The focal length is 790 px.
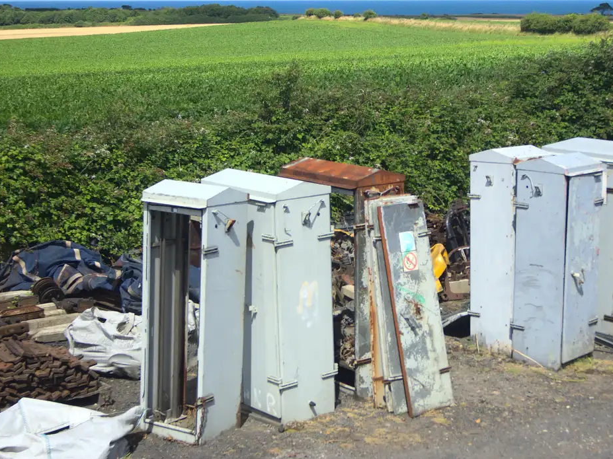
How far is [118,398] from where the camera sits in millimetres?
6722

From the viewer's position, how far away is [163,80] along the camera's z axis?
76.6ft

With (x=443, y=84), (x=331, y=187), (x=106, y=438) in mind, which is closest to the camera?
(x=106, y=438)

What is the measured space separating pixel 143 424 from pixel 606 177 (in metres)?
4.67

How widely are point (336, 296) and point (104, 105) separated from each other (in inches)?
345

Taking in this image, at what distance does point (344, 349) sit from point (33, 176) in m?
4.95

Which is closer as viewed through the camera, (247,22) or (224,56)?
(224,56)

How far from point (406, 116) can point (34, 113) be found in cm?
871

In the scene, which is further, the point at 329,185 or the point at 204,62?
the point at 204,62

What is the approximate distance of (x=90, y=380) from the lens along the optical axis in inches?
262

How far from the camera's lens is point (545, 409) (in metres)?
6.11

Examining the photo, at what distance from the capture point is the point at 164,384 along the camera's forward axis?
600 cm

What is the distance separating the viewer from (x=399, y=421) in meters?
5.98

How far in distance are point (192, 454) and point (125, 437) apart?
457mm

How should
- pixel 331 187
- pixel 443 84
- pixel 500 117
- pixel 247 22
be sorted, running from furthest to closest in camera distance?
pixel 247 22, pixel 443 84, pixel 500 117, pixel 331 187

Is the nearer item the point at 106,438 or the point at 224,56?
the point at 106,438

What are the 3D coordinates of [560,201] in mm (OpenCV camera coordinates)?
(2208, -249, 6738)

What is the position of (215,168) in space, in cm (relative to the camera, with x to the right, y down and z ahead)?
(-124, -85, 1123)

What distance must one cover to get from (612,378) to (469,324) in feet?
5.41

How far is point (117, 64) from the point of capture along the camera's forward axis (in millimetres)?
31861

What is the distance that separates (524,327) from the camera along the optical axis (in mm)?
7142

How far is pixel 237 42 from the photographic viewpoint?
43.5 meters

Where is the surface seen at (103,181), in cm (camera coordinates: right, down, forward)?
(-256, -60, 1045)
